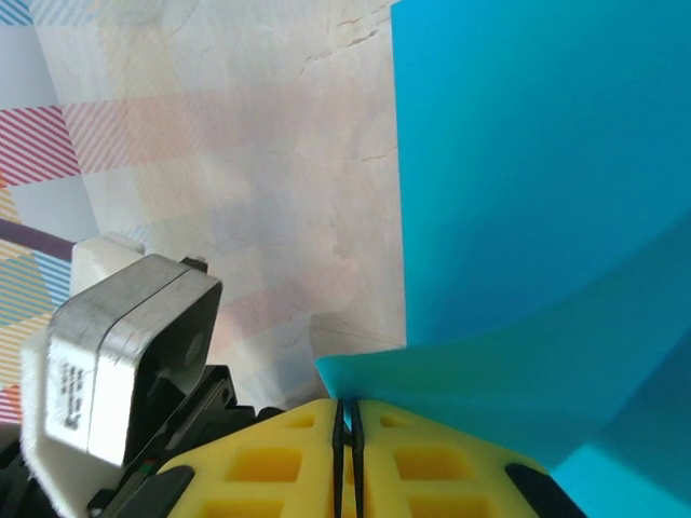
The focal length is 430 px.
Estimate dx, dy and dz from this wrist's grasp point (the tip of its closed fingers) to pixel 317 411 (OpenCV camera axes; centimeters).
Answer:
(-0.6, -0.6, -1.1)

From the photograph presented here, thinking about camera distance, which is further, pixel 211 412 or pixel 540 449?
pixel 211 412

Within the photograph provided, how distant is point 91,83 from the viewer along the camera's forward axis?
1.067 feet

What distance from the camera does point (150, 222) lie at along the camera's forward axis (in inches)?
12.17

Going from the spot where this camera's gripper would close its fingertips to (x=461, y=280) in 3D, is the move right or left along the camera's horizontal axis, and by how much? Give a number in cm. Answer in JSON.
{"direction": "right", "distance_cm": 2.5}

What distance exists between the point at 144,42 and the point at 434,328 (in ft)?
0.659

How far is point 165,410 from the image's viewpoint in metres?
0.131

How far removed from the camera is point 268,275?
17.8 cm

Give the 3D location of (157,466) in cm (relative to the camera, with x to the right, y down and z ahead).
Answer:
(-6.1, 6.9, 14.1)

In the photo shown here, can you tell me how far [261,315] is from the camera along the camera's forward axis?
0.650ft

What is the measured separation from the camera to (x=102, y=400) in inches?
4.20

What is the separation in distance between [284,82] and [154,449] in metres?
0.131

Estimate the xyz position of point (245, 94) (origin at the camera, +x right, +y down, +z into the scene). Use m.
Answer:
(-0.033, -0.058, 0.147)

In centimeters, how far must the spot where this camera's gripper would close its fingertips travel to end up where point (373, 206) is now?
5.4

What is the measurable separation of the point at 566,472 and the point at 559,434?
12mm

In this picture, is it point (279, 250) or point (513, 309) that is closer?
point (513, 309)

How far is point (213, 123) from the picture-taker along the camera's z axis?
175 millimetres

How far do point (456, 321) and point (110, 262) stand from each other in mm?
93

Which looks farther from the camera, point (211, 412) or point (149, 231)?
point (149, 231)

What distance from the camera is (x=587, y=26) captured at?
6.1 centimetres

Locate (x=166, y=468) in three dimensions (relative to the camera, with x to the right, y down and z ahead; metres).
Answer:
(-0.026, 0.031, 0.063)

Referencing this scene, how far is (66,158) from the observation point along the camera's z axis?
53.8 centimetres

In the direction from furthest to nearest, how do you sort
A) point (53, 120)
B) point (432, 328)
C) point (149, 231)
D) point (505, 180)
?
1. point (53, 120)
2. point (149, 231)
3. point (432, 328)
4. point (505, 180)

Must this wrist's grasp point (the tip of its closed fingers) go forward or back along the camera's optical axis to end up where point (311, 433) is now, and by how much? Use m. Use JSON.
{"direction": "back", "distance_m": 0.020}

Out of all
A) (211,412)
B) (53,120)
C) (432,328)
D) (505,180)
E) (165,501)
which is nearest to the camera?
(165,501)

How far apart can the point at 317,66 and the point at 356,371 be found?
0.260 feet
